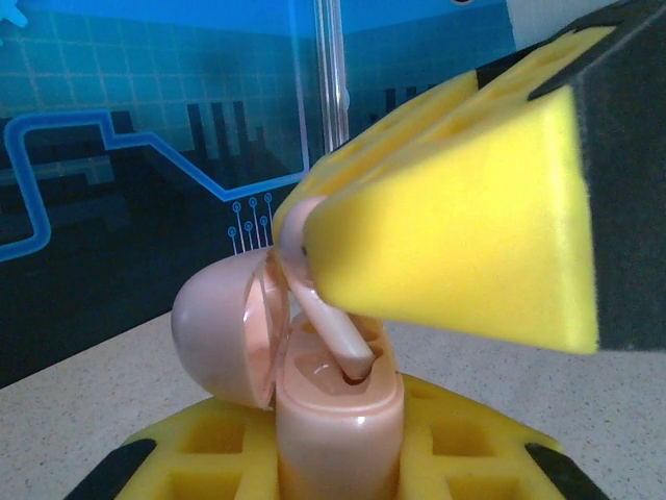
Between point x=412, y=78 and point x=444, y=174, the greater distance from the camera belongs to point x=412, y=78.
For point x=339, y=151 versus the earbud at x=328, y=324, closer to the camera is the earbud at x=328, y=324.
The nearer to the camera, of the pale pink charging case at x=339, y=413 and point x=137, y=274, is the pale pink charging case at x=339, y=413.
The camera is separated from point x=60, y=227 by 0.491 m.
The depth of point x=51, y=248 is 0.486 m.
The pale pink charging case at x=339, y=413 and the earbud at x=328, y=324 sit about 0.015 m from each other.
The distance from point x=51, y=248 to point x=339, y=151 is 0.521 m.
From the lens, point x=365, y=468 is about 0.055 m away.
